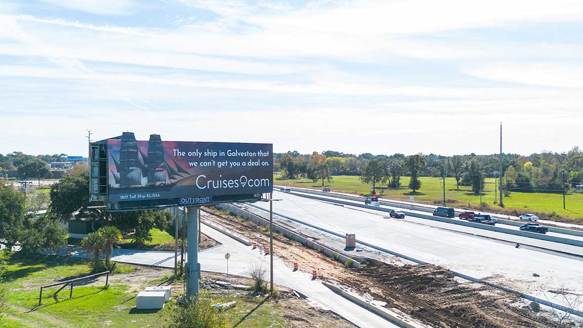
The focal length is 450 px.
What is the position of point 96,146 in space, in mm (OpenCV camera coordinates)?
(-8926, -824, 20672)

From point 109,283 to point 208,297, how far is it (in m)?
11.4

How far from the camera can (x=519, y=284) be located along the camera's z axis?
29125 millimetres

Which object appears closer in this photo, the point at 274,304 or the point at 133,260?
the point at 274,304

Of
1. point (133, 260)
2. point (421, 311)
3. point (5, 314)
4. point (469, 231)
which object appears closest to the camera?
point (5, 314)

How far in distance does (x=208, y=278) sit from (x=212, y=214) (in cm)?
4224

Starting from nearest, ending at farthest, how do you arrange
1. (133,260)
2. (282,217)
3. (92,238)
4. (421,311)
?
(421,311)
(92,238)
(133,260)
(282,217)

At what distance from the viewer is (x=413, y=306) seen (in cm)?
2648

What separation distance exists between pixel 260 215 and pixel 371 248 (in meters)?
27.3

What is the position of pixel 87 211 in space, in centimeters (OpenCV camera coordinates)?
(-1967, 456, 4341)

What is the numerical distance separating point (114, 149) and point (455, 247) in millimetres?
33063

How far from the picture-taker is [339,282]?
30.8 m

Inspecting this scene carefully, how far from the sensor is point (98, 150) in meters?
20.7

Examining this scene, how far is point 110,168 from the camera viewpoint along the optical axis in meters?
20.5

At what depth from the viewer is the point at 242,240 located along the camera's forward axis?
46.6m

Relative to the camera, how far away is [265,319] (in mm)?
22250

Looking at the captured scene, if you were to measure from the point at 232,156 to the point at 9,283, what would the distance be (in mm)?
17749

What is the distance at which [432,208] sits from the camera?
7388cm

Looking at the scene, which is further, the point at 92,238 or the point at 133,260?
the point at 133,260

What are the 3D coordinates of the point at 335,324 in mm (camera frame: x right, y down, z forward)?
(2191, 7925, 22297)

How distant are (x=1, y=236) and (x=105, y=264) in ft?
40.4

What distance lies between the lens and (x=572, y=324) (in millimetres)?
21766
